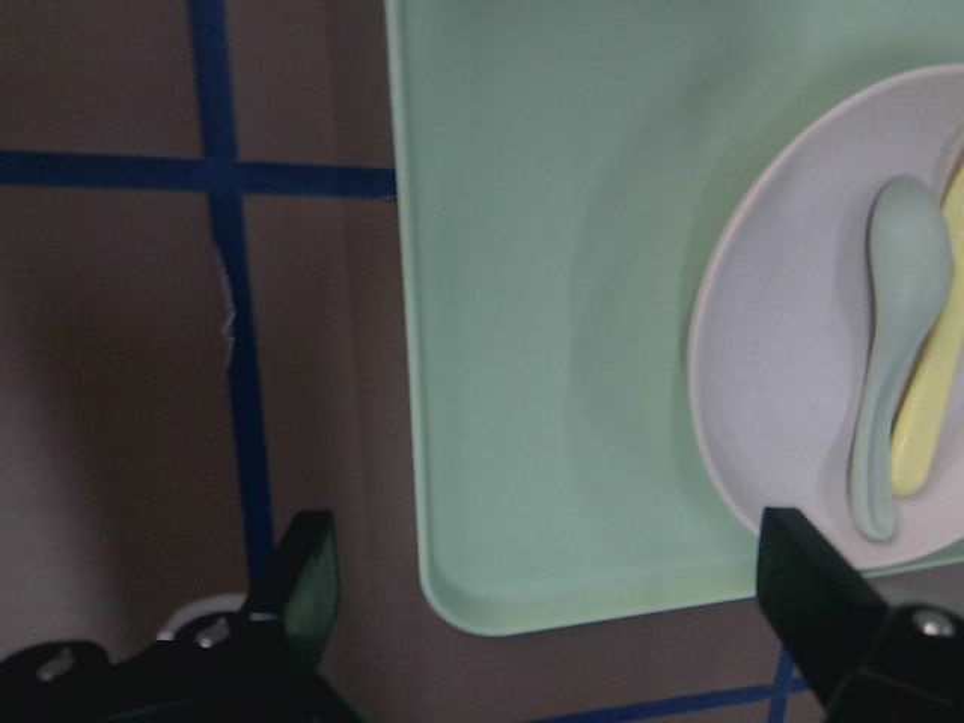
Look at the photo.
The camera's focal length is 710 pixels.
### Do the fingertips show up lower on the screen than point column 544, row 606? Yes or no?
No.

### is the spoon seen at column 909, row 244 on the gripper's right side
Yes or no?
yes

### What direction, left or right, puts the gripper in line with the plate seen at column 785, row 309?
The plate seen at column 785, row 309? right.

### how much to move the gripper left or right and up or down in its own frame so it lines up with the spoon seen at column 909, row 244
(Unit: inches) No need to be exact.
The gripper should go 6 inches right and 2 inches up.

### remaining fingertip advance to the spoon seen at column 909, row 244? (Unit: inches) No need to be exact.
Around 5 inches to go.

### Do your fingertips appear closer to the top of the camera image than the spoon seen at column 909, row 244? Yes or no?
No.

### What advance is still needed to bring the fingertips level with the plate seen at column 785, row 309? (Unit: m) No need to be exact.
It's 0.13 metres.

